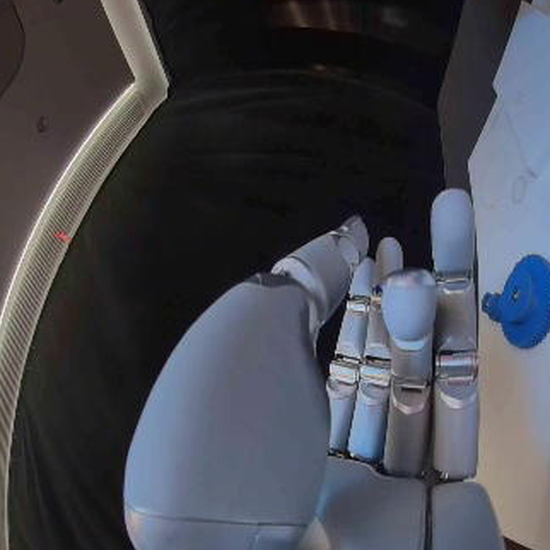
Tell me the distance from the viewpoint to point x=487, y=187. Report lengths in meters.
Depth: 0.210 meters.

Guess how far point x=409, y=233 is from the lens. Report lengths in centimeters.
Close to 62.1 centimeters.

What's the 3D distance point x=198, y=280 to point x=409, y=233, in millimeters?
Somewhere around 654 millimeters.

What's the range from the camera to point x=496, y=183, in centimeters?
I'd say 18.8 centimeters.

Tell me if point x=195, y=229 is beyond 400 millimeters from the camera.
Yes.

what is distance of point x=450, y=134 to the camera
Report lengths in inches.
I'd estimate 14.9 inches.

